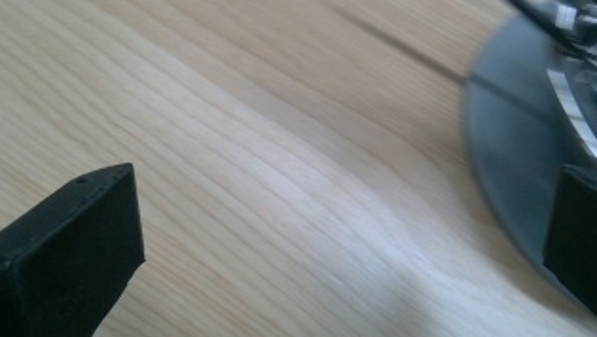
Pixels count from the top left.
closest to lens, the surface at (25, 266) or the surface at (434, 247) ... the surface at (25, 266)
closest to lens, the surface at (594, 135) or the surface at (218, 226) ... the surface at (594, 135)
closest to lens, the surface at (364, 142) or the surface at (323, 320) ... the surface at (323, 320)
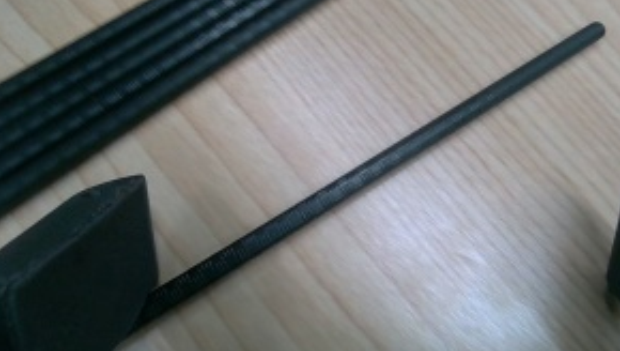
closest to lens, the surface at (353, 1) or the surface at (238, 255) ... the surface at (238, 255)
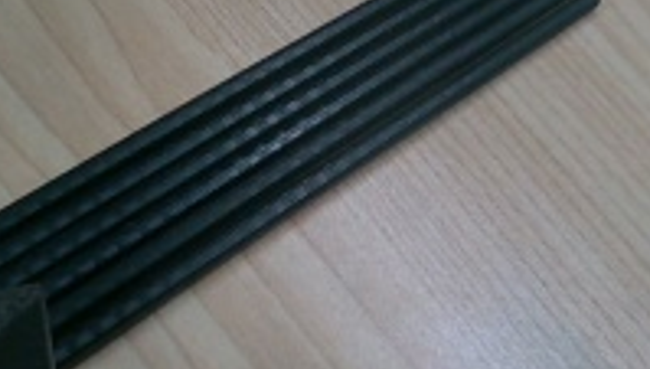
closest to lens, the surface at (269, 253) or the surface at (204, 66) ... the surface at (269, 253)
